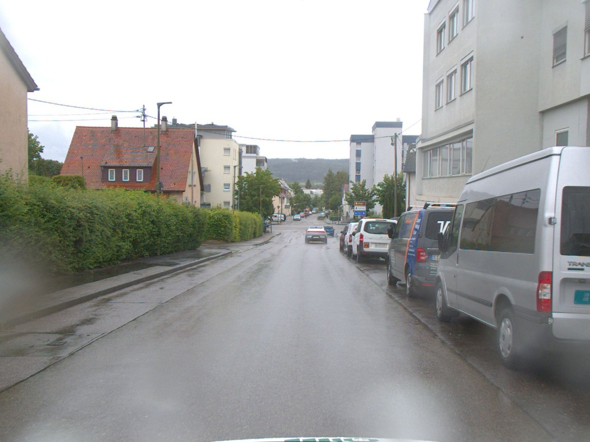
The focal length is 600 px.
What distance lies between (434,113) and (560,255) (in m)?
34.7

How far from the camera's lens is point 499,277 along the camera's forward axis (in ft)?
21.7

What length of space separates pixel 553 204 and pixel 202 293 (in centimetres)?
928

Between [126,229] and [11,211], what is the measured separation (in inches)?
300

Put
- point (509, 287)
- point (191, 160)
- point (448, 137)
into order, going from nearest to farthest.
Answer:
point (509, 287) < point (448, 137) < point (191, 160)

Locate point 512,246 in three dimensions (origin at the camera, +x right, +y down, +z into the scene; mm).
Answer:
(2158, 246, 5888)

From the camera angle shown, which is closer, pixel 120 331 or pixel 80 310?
pixel 120 331

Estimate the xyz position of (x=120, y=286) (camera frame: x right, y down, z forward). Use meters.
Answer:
(-4.00, 1.44, 13.71)

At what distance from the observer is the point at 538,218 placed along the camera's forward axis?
585cm

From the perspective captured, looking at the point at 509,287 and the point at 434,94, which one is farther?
the point at 434,94

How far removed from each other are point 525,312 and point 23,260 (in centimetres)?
1072

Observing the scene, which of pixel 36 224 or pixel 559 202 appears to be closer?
pixel 559 202

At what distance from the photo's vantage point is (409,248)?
1337 cm

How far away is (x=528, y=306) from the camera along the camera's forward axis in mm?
5918

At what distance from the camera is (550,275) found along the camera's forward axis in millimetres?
5733

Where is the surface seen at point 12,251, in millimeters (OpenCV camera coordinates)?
(-5822, 602, 12320)

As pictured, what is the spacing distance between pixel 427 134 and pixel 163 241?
2291 centimetres

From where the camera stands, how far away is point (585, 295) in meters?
5.69

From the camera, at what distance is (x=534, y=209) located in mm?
5834

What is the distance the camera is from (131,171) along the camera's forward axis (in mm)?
49312

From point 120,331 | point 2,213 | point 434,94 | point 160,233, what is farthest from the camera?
point 434,94

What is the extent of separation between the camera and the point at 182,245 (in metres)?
28.8

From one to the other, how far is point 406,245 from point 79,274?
8.69 m
